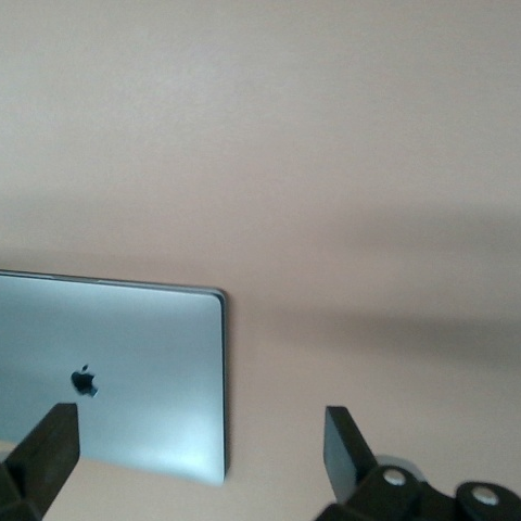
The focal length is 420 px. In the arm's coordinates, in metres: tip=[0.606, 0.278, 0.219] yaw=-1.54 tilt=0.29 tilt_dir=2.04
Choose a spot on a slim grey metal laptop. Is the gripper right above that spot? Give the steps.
Slim grey metal laptop: pixel (132, 352)
Where the gripper would land: (282, 272)
Gap right in the picture ≈ -0.148 m
Gap up in the picture ≈ -0.088 m
Picture right, in the arm's axes = (cos(yaw), sin(yaw)) = (cos(-1.54), sin(-1.54)) = (0.031, -1.000)
Picture up, in the arm's axes = (-sin(yaw), cos(yaw)) = (1.000, 0.031)
Move = gap right × picture right + gap up × picture up = -0.148 × (0.031, -1.000) + (-0.088) × (1.000, 0.031) = (-0.093, 0.145) m
Target = tip + move = (0.606, 0.278) + (-0.093, 0.145) = (0.513, 0.423) m
Length of the move = √((-0.093)² + 0.145²) = 0.172 m
Lined up (within 0.02 m)? 0.172 ≥ 0.02, so no
